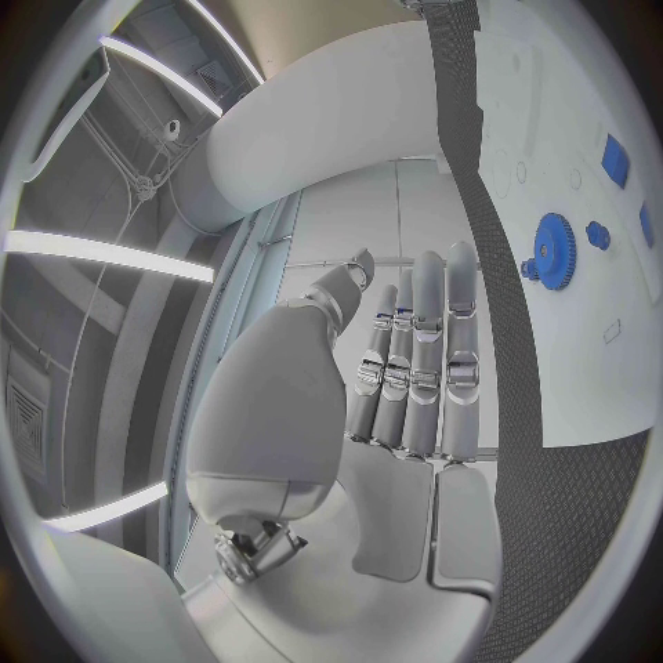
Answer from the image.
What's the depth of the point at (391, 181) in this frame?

134.5 centimeters

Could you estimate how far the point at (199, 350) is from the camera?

133.3 centimeters

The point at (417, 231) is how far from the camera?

109.5 centimeters

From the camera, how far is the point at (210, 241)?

175.3 centimeters

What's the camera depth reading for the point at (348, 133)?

100.1 centimeters

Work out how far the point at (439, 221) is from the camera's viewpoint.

106.6 centimeters

